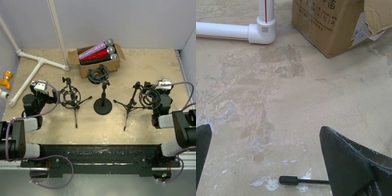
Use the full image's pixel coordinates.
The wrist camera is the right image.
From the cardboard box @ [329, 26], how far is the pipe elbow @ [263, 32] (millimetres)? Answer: My estimate is 110 millimetres.
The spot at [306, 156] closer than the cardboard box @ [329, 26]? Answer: Yes
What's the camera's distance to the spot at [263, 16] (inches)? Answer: The spot at [263, 16] sits about 11.4 inches away.
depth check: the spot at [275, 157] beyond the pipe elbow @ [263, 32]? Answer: No
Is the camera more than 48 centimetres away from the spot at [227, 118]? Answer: No
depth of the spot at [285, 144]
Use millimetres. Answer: Maybe 242 millimetres.
